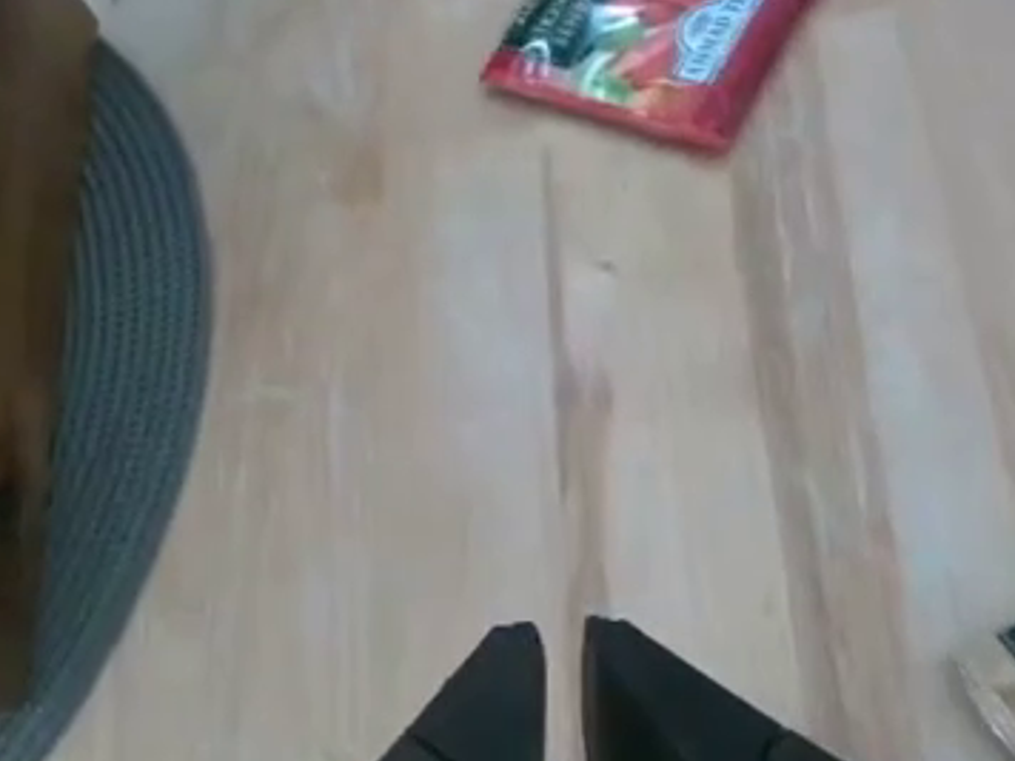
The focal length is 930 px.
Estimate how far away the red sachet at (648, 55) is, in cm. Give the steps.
True size ~ 7.8 cm
Edges: (494, 55), (779, 55)
Size in pixels = 779 - 494 = 285 px
Depth = focal length * true size / size in pixels = 930 * 7.8 / 285 = 25.5 cm
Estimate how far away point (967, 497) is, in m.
0.189
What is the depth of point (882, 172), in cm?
21.9
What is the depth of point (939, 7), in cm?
23.0
